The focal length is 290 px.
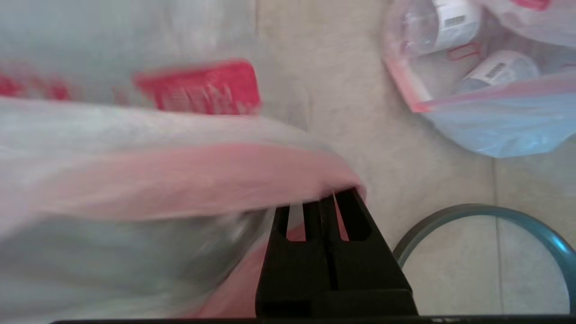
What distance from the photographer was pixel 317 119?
0.369 meters

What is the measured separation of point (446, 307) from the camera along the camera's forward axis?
1.176 ft

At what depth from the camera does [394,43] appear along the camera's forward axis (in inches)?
13.61

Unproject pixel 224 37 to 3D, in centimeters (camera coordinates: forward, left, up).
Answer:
(35.7, 7.8, 15.4)

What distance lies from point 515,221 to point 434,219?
0.329 feet

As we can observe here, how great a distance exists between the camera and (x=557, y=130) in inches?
10.90

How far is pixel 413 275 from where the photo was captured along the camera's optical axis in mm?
360

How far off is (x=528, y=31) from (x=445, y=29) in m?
0.072

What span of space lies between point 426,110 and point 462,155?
0.329ft

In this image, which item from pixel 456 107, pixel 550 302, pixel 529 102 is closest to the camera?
pixel 529 102

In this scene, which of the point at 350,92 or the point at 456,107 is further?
the point at 350,92

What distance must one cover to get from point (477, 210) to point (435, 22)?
230mm

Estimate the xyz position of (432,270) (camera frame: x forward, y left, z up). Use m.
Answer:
(0.360, -0.181, -0.136)

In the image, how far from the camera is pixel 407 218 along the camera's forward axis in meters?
0.364

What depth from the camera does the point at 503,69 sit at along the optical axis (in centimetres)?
29.8

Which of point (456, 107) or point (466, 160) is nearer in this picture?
point (456, 107)

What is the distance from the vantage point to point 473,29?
30.7 centimetres

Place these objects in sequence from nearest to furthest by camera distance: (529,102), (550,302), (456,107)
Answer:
(529,102)
(456,107)
(550,302)

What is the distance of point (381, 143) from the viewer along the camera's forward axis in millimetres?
368

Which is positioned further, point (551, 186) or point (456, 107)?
point (551, 186)

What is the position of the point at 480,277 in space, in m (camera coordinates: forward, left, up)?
(0.360, -0.242, -0.146)

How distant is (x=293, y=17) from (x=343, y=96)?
11.9 centimetres

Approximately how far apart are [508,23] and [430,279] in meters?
0.295
